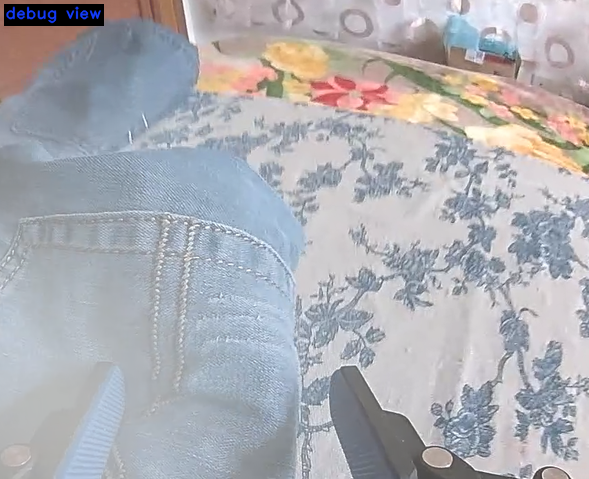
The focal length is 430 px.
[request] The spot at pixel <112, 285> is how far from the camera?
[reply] roughly 4.7 in
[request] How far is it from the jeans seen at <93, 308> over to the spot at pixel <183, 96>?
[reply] roughly 10.9 in
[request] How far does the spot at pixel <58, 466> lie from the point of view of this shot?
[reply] roughly 2.5 in
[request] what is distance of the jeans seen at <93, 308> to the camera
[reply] roughly 4.7 in
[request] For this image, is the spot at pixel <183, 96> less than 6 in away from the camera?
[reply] no
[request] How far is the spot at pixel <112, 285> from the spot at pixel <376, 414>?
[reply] roughly 3.3 in
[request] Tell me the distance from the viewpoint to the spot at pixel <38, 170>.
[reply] roughly 5.3 in
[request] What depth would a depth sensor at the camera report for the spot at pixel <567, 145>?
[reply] roughly 33.8 in
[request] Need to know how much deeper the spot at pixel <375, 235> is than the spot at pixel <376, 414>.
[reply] roughly 6.1 in
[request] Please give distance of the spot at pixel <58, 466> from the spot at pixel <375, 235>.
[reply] roughly 8.2 in
